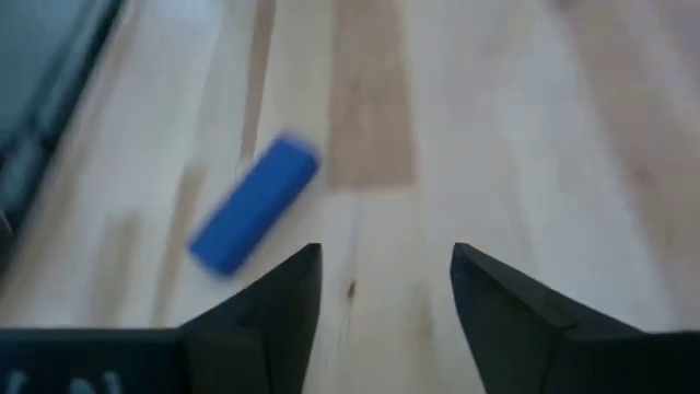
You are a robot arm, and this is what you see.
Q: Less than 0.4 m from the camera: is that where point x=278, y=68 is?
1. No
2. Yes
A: 2
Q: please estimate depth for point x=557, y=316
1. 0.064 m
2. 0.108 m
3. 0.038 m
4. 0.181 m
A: 1
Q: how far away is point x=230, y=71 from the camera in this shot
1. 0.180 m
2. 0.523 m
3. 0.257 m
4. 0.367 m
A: 3
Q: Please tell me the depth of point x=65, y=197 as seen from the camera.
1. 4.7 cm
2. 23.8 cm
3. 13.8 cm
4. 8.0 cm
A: 2
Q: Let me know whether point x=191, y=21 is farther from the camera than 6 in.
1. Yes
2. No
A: 1
